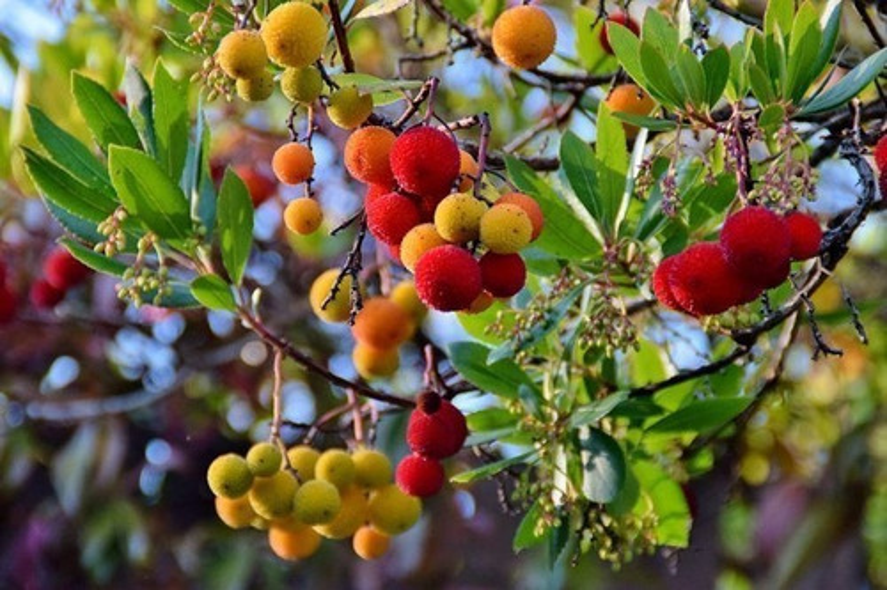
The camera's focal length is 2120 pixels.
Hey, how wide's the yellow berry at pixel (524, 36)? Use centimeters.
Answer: 1.8 cm
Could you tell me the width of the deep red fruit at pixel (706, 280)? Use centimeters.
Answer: 2.0 cm
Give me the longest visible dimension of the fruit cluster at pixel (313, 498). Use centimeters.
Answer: 6.4 cm
